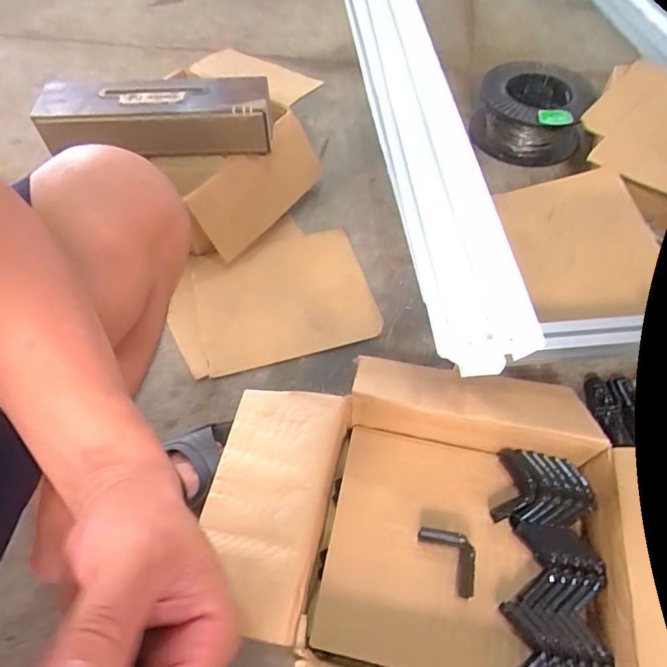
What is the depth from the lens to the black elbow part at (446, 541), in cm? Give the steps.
Opposite edges: (422, 527), (472, 596)
Actual size across the line of sight ~ 10.2 cm
Apparent size = sqrt((472 - 422)**2 + (596 - 527)**2) = 85 px
Focal length ~ 470 px
Depth = focal length * actual size / apparent size = 470 * 10.2 / 85 = 56.4 cm
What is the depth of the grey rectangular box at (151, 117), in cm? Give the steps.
Opposite edges: (31, 120), (270, 114)
Actual size across the line of sight ~ 42.2 cm
Apparent size = sqrt((270 - 31)**2 + (120 - 114)**2) = 239 px
Depth = focal length * actual size / apparent size = 470 * 42.2 / 239 = 83.0 cm
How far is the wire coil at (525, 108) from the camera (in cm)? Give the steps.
Opposite edges: (477, 97), (597, 97)
Actual size across the line of sight ~ 28.5 cm
Apparent size = 597 - 477 = 120 px
Depth = focal length * actual size / apparent size = 470 * 28.5 / 120 = 111.6 cm
